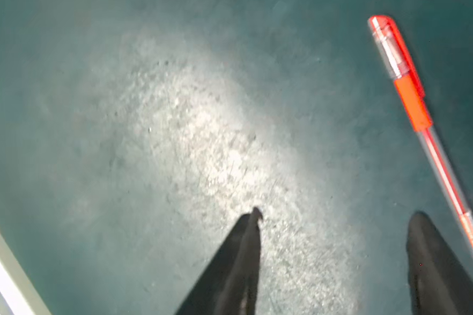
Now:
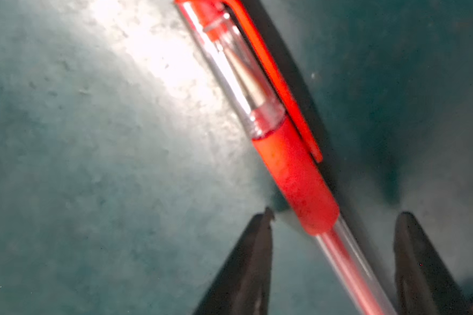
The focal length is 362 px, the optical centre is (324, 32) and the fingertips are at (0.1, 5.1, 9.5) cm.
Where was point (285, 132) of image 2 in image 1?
[407, 77]
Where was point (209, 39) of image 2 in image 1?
[381, 34]
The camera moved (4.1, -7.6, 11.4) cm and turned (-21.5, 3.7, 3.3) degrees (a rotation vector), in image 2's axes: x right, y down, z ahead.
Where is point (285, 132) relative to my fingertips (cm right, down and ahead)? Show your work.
Match in image 1: (407, 77)
Lens distortion: small
With the camera's turn undone = (407, 77) rotated by (21.5, -3.7, -3.3) degrees = (383, -65)
Shift in y = -65 - 132 = -197 px
Pixels from centre = -65 - 32 = -97 px
Depth = (focal length · move down - pixels from centre · move ahead) / shift = (362 · (-7.6) - (-97) · 11.4) / (-197) = (-2751.2 - (-1105.8)) / (-197) = -1645.4 / (-197) = 8.4 cm
Right of the camera ≈ -0.9 cm
Down from the camera ≈ 2.1 cm
Offset = (right, down, depth) - fingertips = (-0.9, 2.1, 8.4) - (0.1, 5.1, 9.5) = (-1.0, -3.0, -1.1) cm
Between the fingers? no
